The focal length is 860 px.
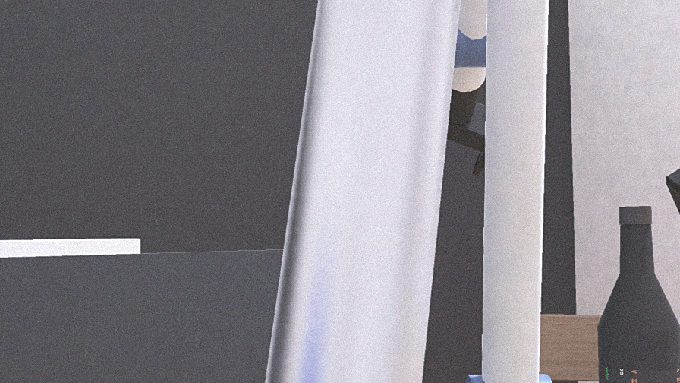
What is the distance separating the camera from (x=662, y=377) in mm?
786

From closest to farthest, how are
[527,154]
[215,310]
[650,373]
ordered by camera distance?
[527,154], [650,373], [215,310]

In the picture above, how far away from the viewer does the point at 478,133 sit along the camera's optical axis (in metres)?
1.021

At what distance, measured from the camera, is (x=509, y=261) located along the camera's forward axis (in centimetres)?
69.0

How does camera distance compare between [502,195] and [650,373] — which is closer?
[502,195]

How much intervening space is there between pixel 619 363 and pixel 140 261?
1.562 feet

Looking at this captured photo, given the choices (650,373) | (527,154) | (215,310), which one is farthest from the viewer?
(215,310)

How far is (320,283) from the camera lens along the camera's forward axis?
24.2 centimetres

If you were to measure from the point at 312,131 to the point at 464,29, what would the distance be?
637mm

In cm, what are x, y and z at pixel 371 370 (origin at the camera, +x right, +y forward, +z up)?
(0.9, 23.5, -4.9)

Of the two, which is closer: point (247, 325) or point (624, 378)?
point (624, 378)

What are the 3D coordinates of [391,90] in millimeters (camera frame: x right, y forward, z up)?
(15, 252, 29)

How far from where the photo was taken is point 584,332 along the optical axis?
2.845 metres

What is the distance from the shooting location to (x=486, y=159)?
69.5cm

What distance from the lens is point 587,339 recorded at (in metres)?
2.843

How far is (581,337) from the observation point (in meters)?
2.846

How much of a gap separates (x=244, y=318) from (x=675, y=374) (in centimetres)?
44.8

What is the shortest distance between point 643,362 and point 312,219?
24.70 inches

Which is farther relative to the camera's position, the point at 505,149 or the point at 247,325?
the point at 247,325

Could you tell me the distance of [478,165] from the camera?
3.623 feet

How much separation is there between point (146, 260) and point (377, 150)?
2.192 feet

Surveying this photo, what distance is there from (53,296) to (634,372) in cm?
54.3

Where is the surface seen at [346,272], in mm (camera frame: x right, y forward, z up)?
(2, 240, -23)
